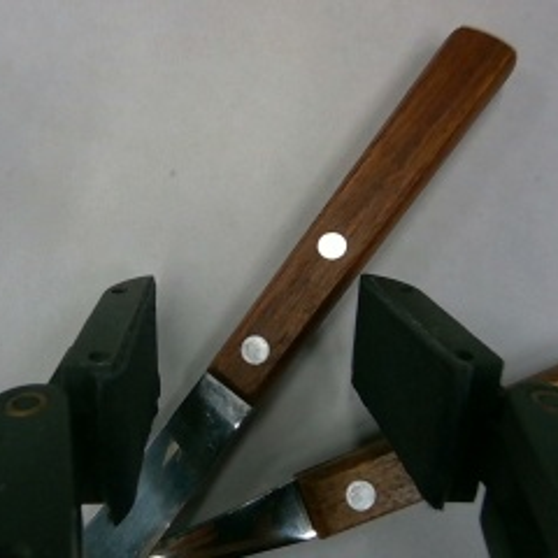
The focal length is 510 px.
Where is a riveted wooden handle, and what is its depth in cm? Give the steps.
Pixel: (468, 70)
Endpoints: (231, 385), (492, 38)
Span in pixels = √((492 − 231)² + (385 − 38)²) = 434 px
Real span ≈ 9.5 cm
Depth = focal length × real span / span in pixels = 510 × 9.5 / 434 = 11.2 cm
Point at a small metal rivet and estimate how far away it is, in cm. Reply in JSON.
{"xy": [254, 349], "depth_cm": 10.4}
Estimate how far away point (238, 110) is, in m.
0.120
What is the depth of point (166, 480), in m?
0.105
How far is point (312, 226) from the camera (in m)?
0.108
